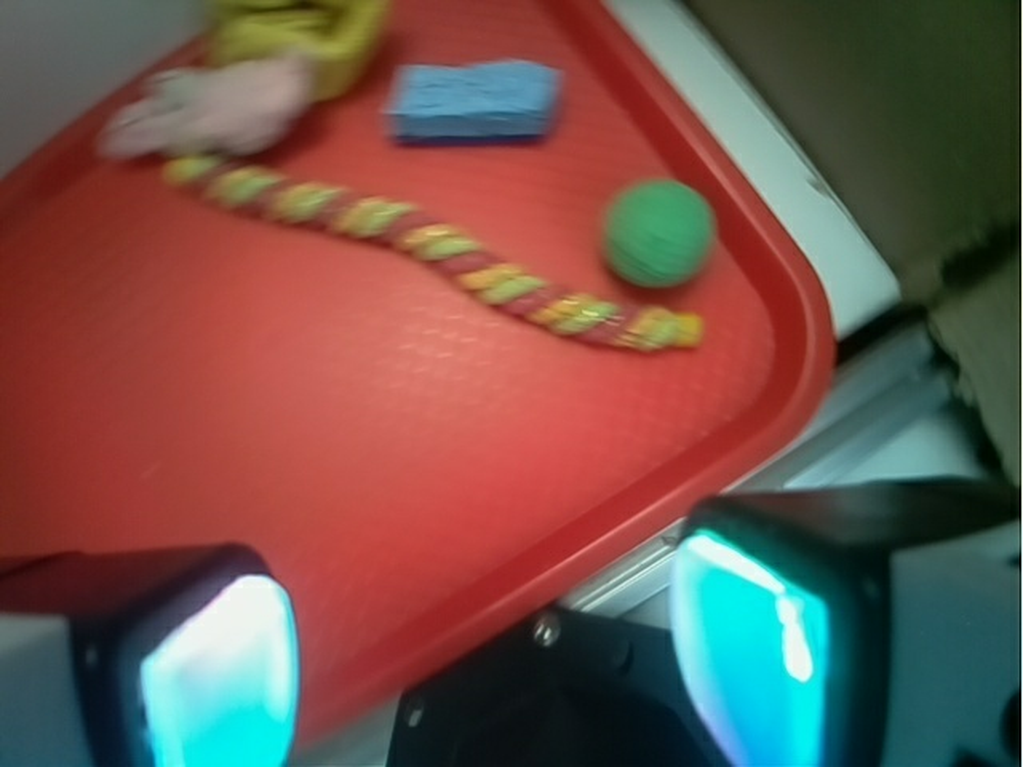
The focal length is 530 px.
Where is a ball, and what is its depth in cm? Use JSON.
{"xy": [659, 234], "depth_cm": 18.9}
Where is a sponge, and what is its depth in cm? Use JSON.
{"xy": [473, 101], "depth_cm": 22.1}
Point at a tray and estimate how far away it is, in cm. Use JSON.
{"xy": [400, 462], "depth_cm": 21.9}
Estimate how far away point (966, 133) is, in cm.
16.2
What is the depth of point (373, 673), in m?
0.199
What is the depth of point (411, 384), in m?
0.223
